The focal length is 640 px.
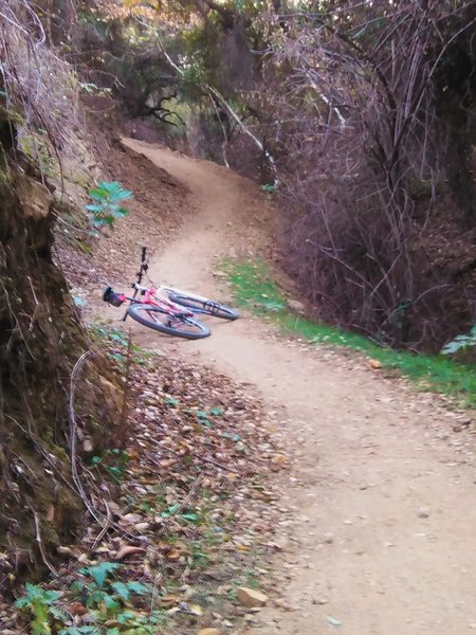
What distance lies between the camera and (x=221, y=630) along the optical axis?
114 inches

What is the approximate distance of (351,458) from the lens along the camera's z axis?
524 cm

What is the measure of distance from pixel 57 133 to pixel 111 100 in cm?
1359

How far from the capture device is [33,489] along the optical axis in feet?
10.1

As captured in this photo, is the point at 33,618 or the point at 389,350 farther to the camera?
the point at 389,350

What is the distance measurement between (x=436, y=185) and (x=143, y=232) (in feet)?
21.0

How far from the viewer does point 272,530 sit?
4.02 metres

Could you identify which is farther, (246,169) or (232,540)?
(246,169)

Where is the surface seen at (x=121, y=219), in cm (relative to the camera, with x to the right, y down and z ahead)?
(-254, -212, 1379)

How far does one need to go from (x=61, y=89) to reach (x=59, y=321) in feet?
12.3

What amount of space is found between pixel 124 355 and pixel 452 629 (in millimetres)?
3709

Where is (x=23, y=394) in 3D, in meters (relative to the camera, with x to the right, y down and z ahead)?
(-1.13, 0.41, 3.36)

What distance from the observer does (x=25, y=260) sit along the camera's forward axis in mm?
3789

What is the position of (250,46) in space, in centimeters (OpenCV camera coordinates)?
(32, -721, 1688)

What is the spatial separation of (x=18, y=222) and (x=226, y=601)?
2406 millimetres

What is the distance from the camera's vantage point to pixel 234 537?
3.80 meters

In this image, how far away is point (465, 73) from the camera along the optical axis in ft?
32.9

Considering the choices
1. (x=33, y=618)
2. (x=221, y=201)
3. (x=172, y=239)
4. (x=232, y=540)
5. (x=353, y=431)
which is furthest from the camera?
(x=221, y=201)

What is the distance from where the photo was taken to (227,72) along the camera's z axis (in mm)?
17594

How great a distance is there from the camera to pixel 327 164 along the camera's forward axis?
11820 mm

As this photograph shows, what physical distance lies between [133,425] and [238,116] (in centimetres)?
1694

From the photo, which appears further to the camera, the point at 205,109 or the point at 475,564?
the point at 205,109

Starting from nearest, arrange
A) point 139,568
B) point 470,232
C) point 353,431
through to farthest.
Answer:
point 139,568
point 353,431
point 470,232
